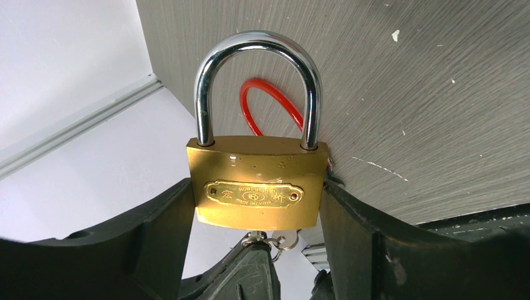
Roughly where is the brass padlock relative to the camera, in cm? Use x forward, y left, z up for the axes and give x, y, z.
12.7, 0.2, -0.9
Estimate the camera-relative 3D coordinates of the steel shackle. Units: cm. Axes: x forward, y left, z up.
10.2, 0.5, 4.3
